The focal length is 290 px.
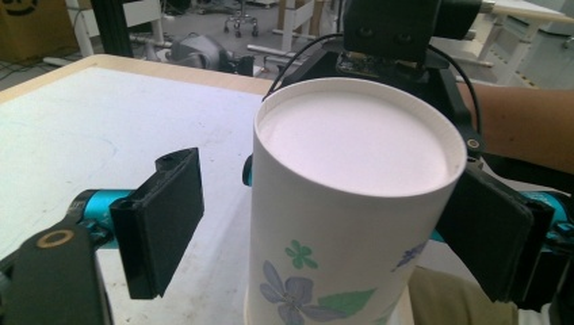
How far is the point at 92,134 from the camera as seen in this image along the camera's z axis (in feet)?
1.161

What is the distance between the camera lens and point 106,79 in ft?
1.583

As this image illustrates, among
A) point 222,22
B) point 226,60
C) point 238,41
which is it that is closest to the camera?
point 226,60

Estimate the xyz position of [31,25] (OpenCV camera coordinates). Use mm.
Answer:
(-1711, -921, 1957)

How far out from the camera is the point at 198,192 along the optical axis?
0.098 meters

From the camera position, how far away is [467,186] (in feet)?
0.268

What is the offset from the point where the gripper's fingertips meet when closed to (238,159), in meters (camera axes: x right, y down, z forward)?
(-0.066, -0.011, 0.231)

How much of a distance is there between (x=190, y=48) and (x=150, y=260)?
202.0 cm

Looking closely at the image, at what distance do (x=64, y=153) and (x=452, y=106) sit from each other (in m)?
0.371

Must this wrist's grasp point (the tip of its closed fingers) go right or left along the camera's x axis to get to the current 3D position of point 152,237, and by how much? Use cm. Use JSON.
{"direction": "left", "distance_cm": 4.2}

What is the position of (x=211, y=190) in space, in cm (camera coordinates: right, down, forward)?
(-7.7, 2.8, 29.9)

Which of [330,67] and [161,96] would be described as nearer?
[330,67]

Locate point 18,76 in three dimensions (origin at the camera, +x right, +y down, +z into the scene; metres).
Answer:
(-1.708, -0.546, 1.854)

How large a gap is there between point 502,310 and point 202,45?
1967mm

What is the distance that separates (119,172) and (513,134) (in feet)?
1.248

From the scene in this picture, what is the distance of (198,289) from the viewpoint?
215 millimetres

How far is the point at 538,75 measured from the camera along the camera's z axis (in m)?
2.826

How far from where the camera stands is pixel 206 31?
121.79 inches

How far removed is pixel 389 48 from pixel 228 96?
0.360m

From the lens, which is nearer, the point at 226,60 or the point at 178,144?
the point at 178,144

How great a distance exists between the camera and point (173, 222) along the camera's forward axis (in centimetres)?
8.1

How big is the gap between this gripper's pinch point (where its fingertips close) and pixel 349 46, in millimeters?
84

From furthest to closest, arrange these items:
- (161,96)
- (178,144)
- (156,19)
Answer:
(156,19) → (161,96) → (178,144)

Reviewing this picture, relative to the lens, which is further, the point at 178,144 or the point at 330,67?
the point at 178,144

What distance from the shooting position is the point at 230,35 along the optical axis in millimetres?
3054

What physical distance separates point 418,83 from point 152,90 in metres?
0.428

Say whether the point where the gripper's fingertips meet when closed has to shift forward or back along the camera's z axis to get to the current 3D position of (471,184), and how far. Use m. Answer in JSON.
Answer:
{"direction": "back", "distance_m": 0.033}
